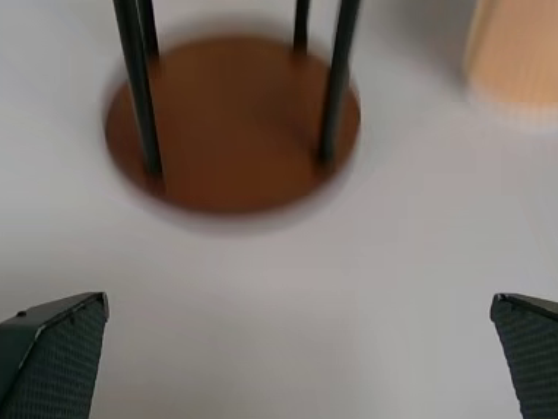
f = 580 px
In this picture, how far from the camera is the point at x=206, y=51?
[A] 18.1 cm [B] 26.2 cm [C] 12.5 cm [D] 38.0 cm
B
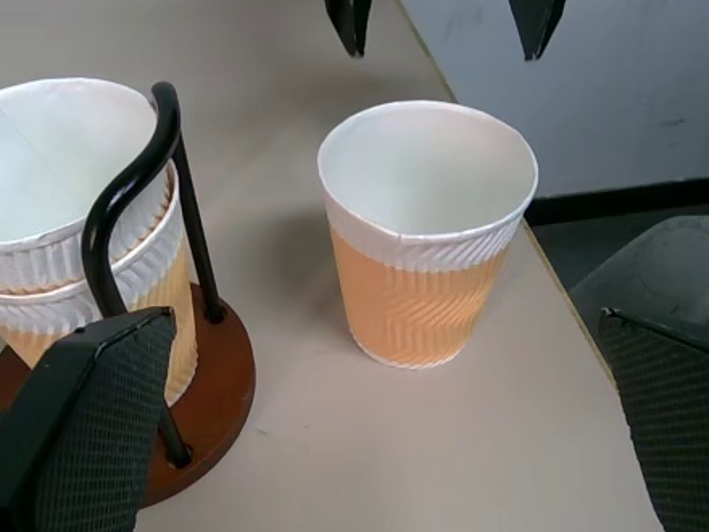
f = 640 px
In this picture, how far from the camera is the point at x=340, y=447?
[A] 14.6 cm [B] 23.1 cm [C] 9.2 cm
B
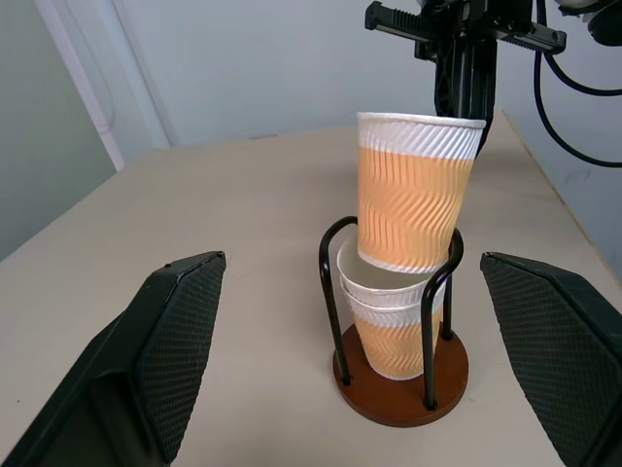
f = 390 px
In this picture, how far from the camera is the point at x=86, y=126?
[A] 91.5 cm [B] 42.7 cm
A
